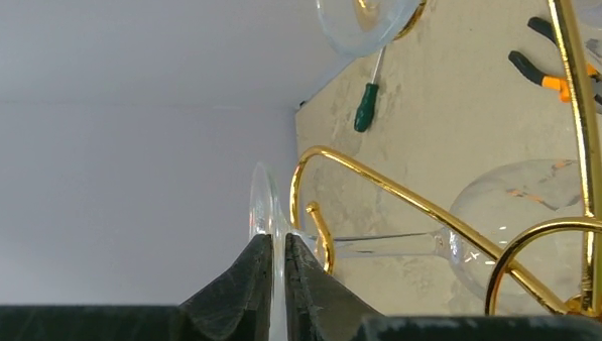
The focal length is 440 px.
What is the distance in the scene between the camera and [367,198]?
2.605 feet

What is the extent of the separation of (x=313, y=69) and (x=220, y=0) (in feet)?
1.009

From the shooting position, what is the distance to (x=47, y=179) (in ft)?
2.960

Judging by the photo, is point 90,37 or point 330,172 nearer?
point 90,37

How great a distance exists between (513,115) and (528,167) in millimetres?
66

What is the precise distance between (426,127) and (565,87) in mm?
231

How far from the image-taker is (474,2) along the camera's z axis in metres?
0.546

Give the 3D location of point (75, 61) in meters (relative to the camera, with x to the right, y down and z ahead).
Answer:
(-0.401, -0.194, 0.754)

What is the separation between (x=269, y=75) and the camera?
90.1cm

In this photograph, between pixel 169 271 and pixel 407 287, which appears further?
pixel 169 271

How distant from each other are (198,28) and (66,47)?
227mm

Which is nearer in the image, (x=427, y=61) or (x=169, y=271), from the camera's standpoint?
(x=427, y=61)

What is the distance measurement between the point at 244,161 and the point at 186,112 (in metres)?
0.183

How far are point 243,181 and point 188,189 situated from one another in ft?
0.440

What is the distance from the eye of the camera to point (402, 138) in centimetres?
69.0

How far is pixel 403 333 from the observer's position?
3.3 cm

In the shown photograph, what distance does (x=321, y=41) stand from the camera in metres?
0.775

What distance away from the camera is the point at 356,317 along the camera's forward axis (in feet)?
0.255

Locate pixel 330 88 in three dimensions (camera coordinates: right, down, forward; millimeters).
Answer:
(60, -174, 929)

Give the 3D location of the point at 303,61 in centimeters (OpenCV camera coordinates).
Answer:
(0.3, -21.2, 84.8)

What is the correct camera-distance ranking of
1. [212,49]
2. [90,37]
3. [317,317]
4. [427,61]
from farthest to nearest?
[212,49] > [90,37] > [427,61] > [317,317]

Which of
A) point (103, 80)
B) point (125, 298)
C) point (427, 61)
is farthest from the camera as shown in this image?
point (125, 298)

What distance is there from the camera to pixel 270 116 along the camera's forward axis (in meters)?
1.115
